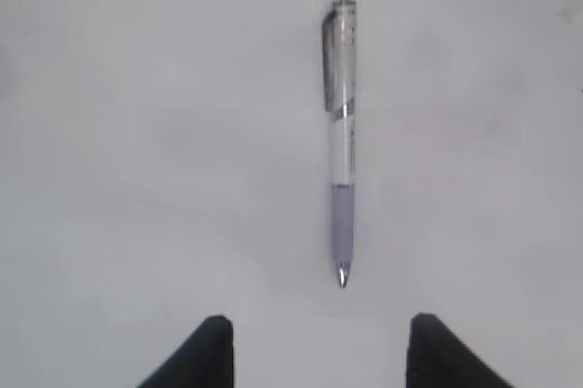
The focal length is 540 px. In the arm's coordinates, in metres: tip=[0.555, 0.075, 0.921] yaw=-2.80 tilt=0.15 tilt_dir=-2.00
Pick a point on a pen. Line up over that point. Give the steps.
Pen: at (341, 143)
Going straight down, the gripper lands at: (285, 194)
Gap right in the picture ≈ 0.026 m
Gap up in the picture ≈ 0.027 m
Picture right, in the arm's axes = (cos(yaw), sin(yaw)) = (cos(-2.80), sin(-2.80)) = (-0.942, -0.335)
Picture up, in the arm's axes = (-sin(yaw), cos(yaw)) = (0.335, -0.942)
Move = gap right · picture right + gap up · picture up = 0.026 · (-0.942, -0.335) + 0.027 · (0.335, -0.942) = (-0.015, -0.034) m
New position = tip + move = (0.555, 0.075) + (-0.015, -0.034) = (0.540, 0.041) m
Distance to move = √((-0.015)² + (-0.034)²) = 0.037 m
Lined up already (within 0.02 m)? 0.037 ≥ 0.02, so no
